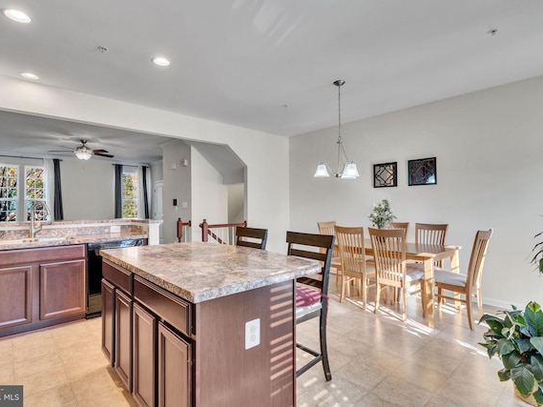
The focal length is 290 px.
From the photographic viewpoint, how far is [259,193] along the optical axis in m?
5.63

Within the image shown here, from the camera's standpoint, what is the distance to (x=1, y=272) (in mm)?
2656

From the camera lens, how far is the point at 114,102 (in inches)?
151

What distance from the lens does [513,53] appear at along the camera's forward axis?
2871mm

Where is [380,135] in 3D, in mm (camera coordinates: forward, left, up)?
(4705, -1718, 1075)

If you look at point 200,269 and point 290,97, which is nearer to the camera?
point 200,269

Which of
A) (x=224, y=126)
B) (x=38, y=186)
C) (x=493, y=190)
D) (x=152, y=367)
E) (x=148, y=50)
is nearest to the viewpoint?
(x=152, y=367)

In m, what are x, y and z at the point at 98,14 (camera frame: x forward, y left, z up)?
(2.13, 1.28, 1.40)

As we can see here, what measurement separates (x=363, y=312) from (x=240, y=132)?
3594 millimetres

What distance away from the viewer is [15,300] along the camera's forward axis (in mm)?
2748

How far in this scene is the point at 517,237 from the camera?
11.6ft

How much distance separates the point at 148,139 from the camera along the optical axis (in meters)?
6.06

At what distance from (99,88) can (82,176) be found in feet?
19.3

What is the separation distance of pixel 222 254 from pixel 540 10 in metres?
2.92

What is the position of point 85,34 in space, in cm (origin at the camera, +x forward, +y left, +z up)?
(237, 153, 139)

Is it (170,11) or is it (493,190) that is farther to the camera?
(493,190)

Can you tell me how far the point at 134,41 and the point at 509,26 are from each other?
3.09 metres

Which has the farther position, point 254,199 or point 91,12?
point 254,199

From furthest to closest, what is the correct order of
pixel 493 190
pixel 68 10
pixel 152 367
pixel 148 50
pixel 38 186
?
pixel 38 186 > pixel 493 190 > pixel 148 50 > pixel 68 10 > pixel 152 367

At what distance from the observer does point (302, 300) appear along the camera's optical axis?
198 centimetres

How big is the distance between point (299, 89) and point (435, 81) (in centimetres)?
157

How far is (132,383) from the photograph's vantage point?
5.64 feet

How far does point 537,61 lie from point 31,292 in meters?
5.55
